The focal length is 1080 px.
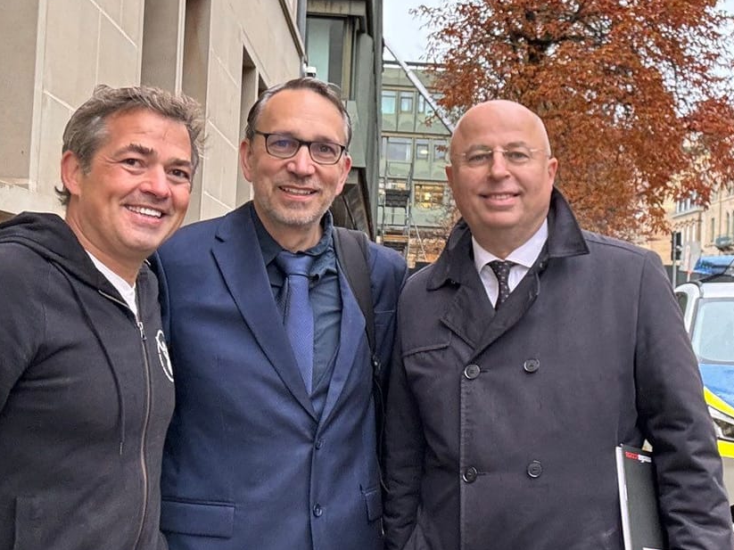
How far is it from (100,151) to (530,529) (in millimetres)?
1345

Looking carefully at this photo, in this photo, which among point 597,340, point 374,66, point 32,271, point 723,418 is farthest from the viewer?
point 374,66

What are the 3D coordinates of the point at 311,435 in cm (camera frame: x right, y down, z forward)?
(-13, 40, 270)

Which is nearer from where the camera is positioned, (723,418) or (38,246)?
(38,246)

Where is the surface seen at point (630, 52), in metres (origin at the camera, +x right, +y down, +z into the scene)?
(3.14, -2.66, 12.59)

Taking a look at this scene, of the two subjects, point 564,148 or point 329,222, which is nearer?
point 329,222

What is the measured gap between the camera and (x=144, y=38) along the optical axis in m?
7.29

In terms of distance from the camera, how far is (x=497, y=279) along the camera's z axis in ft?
9.33

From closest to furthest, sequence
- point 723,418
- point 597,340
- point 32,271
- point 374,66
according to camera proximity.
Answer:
1. point 32,271
2. point 597,340
3. point 723,418
4. point 374,66

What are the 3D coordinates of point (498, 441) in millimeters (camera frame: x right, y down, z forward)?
(322, 406, 2631)

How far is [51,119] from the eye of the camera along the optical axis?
14.8ft

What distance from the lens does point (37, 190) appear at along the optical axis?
443 centimetres

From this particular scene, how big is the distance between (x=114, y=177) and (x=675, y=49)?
37.5 ft

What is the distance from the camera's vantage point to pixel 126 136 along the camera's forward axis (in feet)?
8.33

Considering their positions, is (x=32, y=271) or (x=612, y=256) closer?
(x=32, y=271)

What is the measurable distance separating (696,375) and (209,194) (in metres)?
6.38

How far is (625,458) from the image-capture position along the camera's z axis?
263 cm

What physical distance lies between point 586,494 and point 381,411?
0.63m

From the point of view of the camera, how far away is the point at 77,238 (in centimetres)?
246

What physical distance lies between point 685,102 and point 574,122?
5.00ft

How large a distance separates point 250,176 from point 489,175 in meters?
0.66

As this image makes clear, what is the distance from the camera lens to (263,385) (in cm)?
270

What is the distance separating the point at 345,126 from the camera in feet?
10.1
